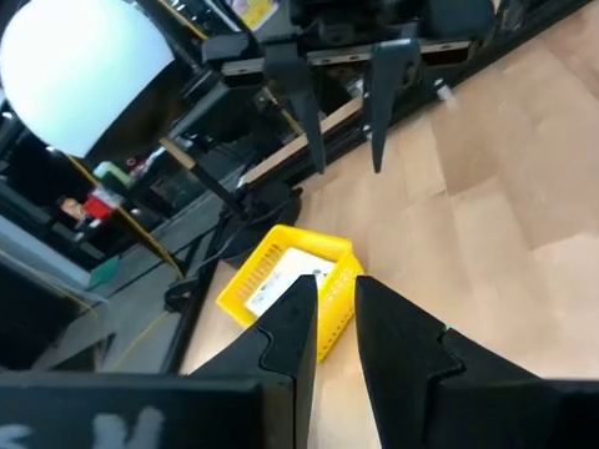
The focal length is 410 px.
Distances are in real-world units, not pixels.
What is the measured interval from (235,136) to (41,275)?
321.3 cm

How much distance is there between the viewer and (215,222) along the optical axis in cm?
354.9

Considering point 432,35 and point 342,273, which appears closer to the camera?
point 432,35

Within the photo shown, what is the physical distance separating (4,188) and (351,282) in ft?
17.325

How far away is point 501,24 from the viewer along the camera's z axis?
0.491 meters

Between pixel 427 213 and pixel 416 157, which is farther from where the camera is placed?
pixel 416 157

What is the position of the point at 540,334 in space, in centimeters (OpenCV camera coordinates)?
(15.1, 6.9, 25.4)

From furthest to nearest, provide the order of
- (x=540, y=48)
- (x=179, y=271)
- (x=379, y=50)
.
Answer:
1. (x=179, y=271)
2. (x=540, y=48)
3. (x=379, y=50)

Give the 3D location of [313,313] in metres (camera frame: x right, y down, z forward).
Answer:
(0.003, 0.018, 0.083)

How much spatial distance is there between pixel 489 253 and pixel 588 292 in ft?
0.254

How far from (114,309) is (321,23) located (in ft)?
13.839

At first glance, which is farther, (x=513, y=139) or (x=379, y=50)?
(x=513, y=139)

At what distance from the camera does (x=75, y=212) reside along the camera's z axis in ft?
9.098

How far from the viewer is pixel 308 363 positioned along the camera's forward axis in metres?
0.073

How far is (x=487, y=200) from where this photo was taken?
0.360 meters

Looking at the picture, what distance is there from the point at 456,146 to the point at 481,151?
0.120 feet

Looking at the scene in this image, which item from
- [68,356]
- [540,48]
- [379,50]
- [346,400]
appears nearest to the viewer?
[379,50]

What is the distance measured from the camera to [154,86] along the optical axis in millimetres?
479

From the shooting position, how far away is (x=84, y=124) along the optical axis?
18.08 inches

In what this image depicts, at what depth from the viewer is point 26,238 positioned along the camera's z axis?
468.0 cm

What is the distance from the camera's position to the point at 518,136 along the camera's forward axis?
1.271ft

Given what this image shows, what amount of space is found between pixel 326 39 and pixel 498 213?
20.3 centimetres

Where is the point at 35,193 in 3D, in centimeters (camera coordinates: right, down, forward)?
(-298.1, -34.5, 446.3)
